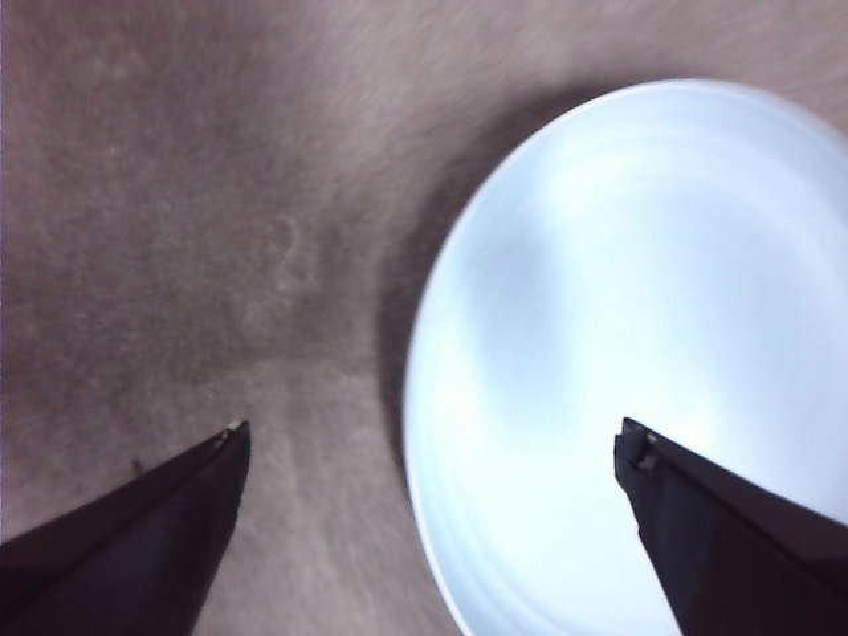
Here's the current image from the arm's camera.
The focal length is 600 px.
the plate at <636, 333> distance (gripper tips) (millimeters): 101
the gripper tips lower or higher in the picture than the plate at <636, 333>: lower
